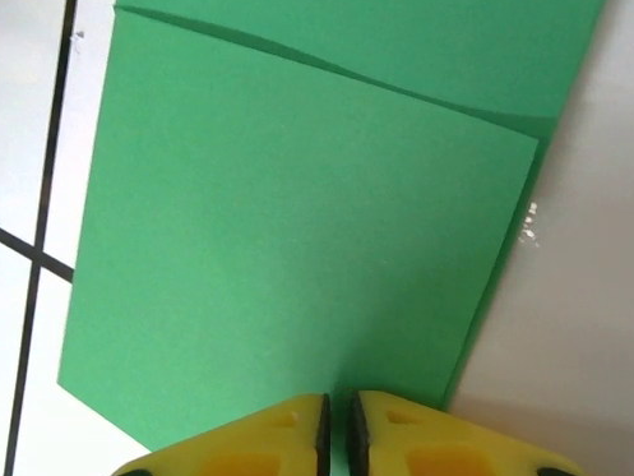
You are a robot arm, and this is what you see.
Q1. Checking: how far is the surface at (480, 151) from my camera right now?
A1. 3.0 in.

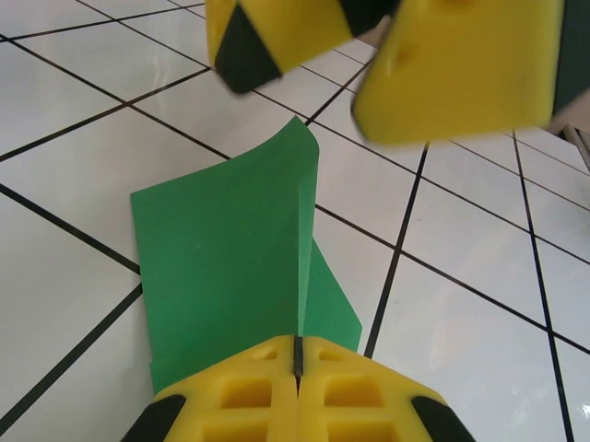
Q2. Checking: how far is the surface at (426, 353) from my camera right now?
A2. 6.9 in.

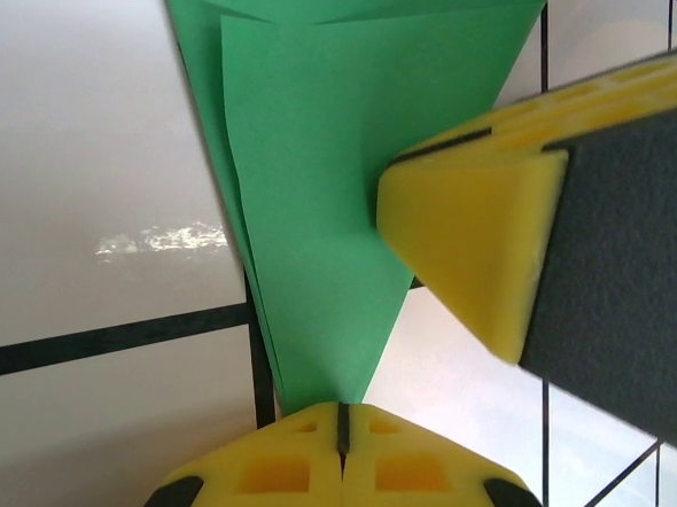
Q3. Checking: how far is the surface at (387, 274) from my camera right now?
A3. 3.9 in.

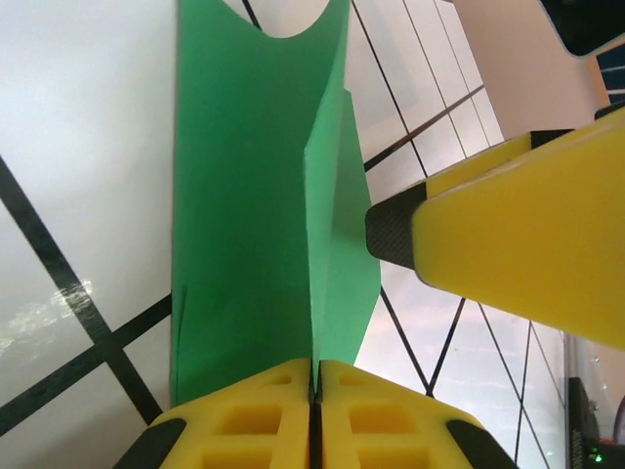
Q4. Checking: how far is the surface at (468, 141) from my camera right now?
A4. 13.1 in.

